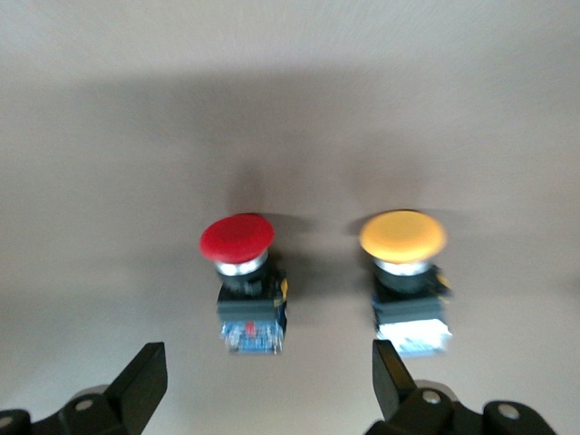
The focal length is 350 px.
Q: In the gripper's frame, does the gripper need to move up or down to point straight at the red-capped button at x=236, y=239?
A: Up
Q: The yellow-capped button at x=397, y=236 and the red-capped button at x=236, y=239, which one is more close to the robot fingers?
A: The red-capped button
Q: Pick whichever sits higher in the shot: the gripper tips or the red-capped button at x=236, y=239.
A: The red-capped button at x=236, y=239
